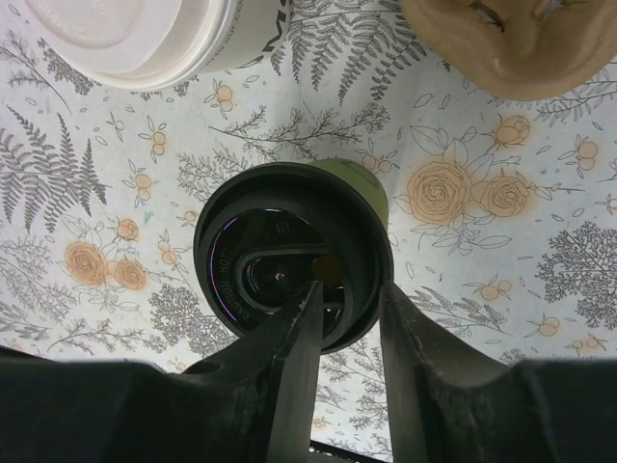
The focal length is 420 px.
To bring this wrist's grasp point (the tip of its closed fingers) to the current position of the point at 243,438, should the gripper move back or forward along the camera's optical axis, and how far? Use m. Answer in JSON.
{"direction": "back", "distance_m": 0.093}

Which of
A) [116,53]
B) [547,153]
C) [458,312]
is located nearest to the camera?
[116,53]

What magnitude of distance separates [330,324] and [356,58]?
0.541ft

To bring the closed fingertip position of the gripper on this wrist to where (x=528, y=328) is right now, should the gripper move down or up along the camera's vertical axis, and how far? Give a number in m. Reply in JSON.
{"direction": "down", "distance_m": 0.047}

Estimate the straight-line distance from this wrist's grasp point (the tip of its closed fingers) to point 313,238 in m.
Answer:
0.026

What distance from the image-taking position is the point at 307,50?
0.258 meters

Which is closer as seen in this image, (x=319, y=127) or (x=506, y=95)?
(x=506, y=95)

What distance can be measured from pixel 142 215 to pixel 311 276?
209mm

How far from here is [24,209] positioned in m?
0.365

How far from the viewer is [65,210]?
353mm

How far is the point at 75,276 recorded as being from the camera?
0.373 m

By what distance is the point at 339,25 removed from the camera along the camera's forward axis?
248 mm

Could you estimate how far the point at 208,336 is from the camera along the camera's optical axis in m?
0.353

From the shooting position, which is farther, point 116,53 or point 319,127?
point 319,127

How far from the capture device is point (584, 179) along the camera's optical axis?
0.762ft

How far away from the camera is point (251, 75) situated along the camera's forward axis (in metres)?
0.273

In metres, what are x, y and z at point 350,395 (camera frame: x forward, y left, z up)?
(0.332, -0.034, -0.133)

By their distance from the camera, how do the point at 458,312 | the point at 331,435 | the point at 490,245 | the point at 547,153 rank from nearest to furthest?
the point at 547,153 < the point at 490,245 < the point at 458,312 < the point at 331,435

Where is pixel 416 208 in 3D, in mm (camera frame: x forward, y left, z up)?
(268, -71, 15)

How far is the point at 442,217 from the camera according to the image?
0.265m

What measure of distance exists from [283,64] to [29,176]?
23.0 centimetres

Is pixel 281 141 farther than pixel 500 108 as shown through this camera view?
Yes

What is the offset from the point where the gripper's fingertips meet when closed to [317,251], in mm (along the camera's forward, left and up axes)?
(13, 11, 12)

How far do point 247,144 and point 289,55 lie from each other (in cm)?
6.4

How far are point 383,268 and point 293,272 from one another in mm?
37

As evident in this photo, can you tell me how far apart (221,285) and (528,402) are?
161 millimetres

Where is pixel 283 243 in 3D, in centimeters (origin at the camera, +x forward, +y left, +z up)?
(16.7, 0.9, -0.5)
